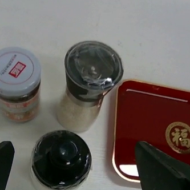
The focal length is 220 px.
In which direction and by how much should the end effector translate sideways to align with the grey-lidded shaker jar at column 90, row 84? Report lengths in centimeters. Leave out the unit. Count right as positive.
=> 1.5
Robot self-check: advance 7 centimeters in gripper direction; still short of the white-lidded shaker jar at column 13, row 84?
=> Yes
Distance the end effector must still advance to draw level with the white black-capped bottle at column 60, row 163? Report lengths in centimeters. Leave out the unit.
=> 0.9
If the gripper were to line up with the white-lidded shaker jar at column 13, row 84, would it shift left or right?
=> left
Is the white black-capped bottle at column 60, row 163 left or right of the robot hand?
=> left
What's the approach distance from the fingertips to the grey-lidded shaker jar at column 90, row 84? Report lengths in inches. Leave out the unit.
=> 3.5
